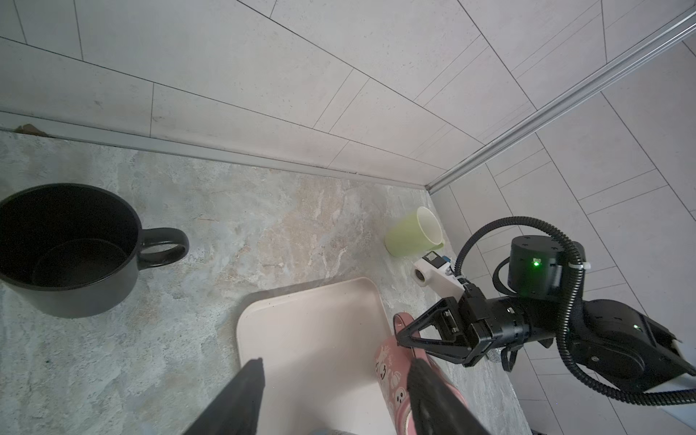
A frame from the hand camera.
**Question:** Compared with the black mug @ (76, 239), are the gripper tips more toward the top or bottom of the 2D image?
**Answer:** bottom

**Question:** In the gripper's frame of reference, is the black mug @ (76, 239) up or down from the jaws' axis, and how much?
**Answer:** 1.1 inches down

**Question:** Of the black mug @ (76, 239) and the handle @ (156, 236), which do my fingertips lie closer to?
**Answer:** handle

